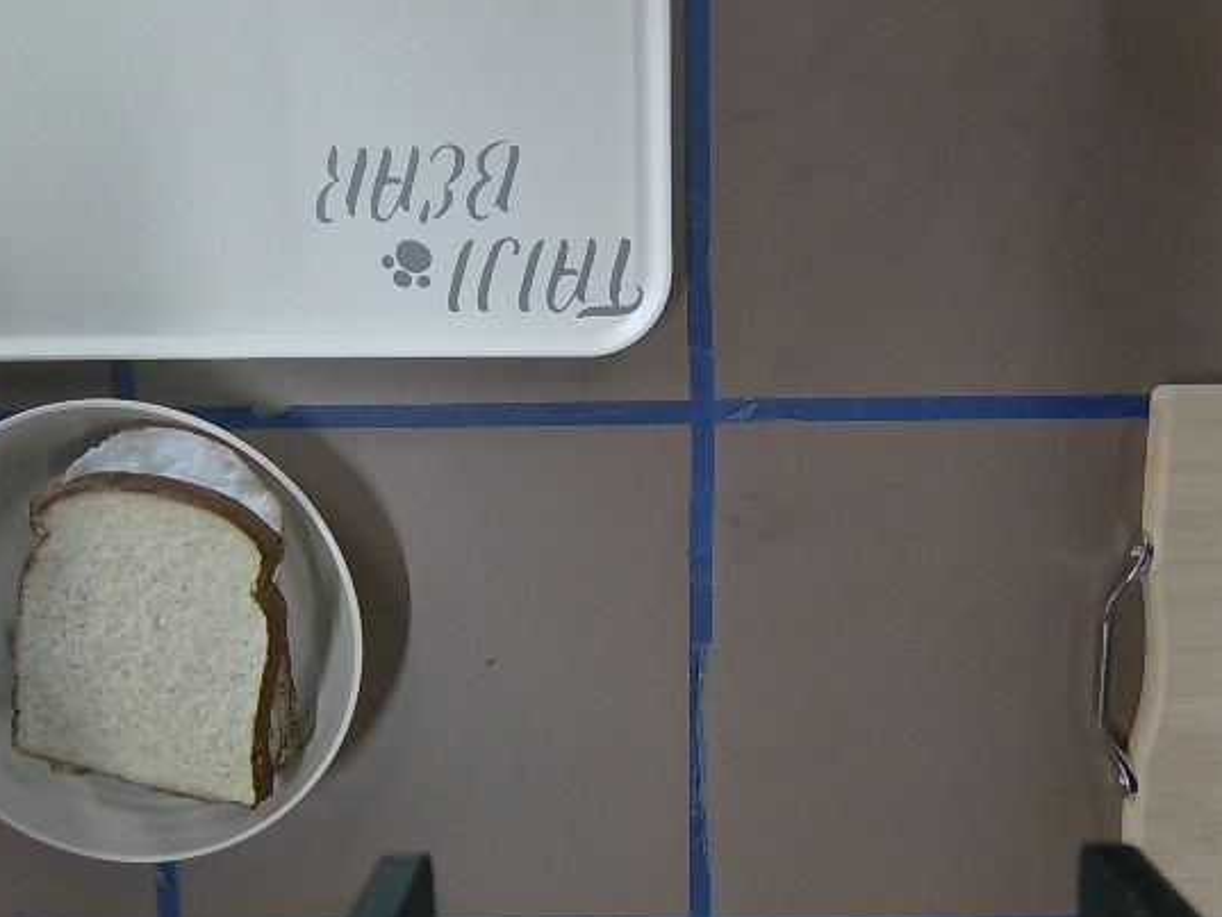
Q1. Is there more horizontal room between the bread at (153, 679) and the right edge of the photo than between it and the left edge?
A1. yes

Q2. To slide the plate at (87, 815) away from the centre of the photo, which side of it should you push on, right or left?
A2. right

